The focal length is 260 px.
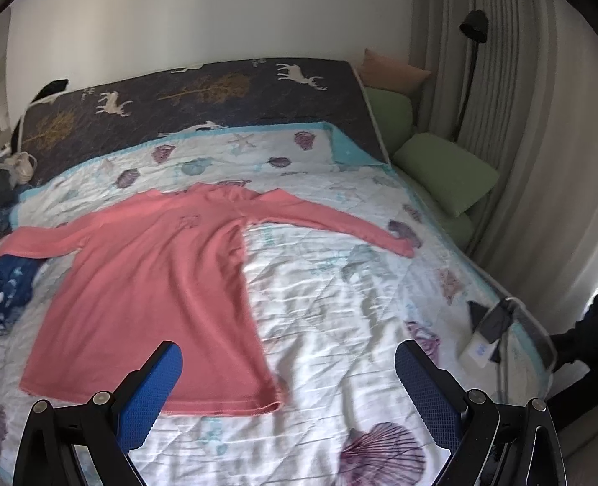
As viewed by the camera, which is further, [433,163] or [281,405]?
[433,163]

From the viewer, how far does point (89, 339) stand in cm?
23.8

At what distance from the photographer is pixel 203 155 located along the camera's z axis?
0.859m

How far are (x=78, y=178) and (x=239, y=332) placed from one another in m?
1.043

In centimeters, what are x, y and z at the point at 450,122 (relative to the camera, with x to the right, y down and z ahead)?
(81.9, -67.4, 111.3)

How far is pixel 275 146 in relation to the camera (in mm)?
958

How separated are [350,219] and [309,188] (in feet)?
0.565

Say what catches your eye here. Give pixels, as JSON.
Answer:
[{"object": "cable", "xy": [503, 366]}]

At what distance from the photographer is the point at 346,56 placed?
46.55 inches

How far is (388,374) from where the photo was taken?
0.252 metres

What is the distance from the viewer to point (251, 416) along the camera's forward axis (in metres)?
0.205

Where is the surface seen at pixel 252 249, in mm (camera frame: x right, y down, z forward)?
(-75, 10, 413)

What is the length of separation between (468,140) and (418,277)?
3.301ft

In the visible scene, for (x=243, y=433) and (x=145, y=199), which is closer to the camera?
(x=243, y=433)

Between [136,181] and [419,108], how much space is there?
152.0cm

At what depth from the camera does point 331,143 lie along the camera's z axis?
1.016 metres

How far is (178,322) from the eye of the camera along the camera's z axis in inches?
11.14

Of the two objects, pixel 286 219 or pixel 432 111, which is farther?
pixel 432 111
